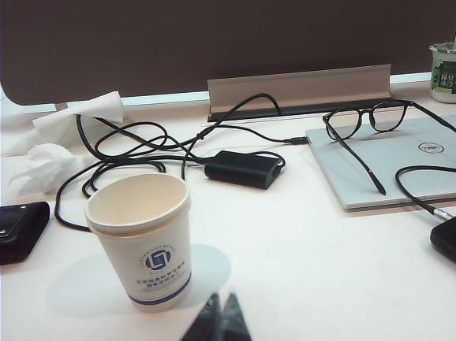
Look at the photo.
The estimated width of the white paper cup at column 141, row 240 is 6.4 cm.
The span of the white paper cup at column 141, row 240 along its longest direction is 10.6 cm.
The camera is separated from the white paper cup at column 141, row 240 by 24.8 cm.
